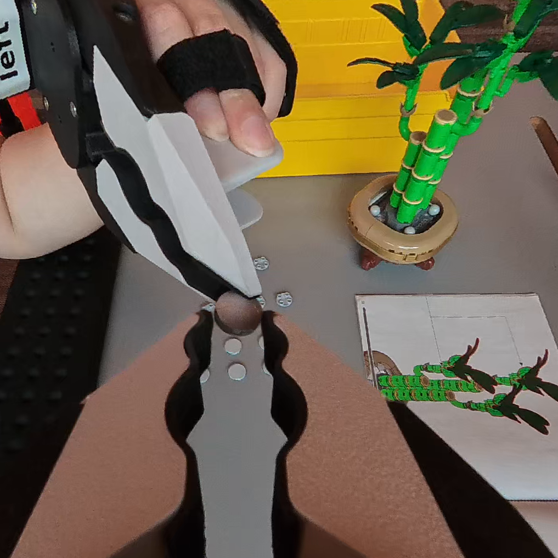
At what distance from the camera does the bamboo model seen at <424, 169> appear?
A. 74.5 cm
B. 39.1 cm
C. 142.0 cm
B.
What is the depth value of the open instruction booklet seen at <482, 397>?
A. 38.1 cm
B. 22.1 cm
A.
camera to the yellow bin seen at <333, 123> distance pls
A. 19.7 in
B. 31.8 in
A.
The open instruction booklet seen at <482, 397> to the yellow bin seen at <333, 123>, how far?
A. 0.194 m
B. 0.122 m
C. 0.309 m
C.
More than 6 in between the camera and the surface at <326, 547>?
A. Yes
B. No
B.
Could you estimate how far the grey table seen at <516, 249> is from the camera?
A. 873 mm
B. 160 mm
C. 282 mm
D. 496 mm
D.
